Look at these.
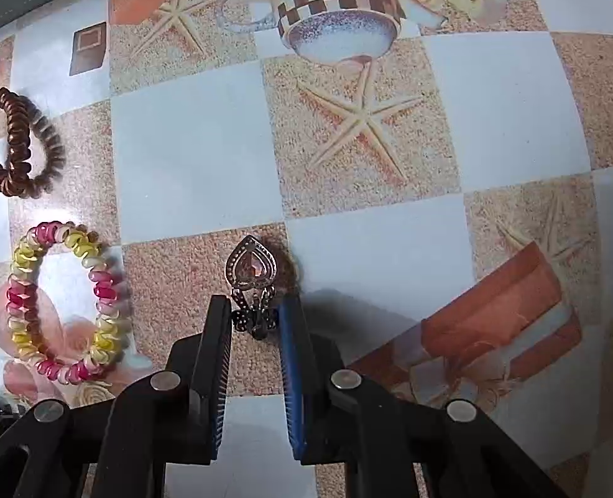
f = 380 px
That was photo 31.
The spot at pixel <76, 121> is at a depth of 5.5 inches.
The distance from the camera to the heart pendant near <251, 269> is 5.3 inches.
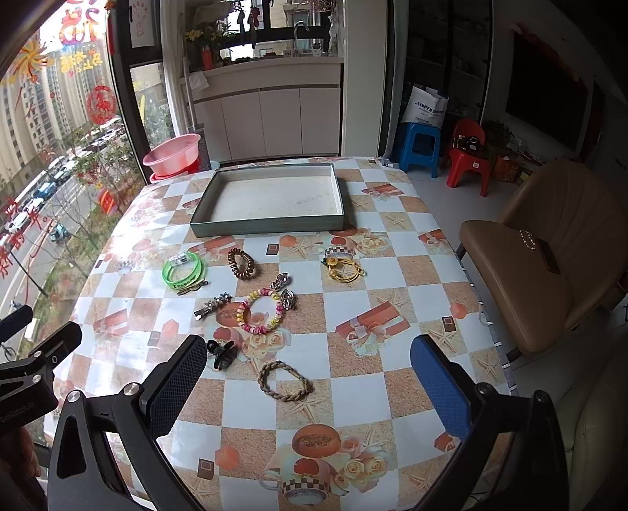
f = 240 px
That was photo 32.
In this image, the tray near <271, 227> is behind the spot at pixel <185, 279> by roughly 2.8 inches.
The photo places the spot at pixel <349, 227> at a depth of 17.7 inches.
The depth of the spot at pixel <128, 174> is 44.2 inches.
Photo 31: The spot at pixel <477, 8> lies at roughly 5.1 inches from the camera.
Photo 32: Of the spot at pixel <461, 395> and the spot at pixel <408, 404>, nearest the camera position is the spot at pixel <461, 395>.
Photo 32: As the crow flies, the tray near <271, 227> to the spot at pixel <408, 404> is 14.2 inches.
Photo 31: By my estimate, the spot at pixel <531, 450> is 5.2 inches from the camera.
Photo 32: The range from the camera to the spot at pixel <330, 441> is 8.5 inches.
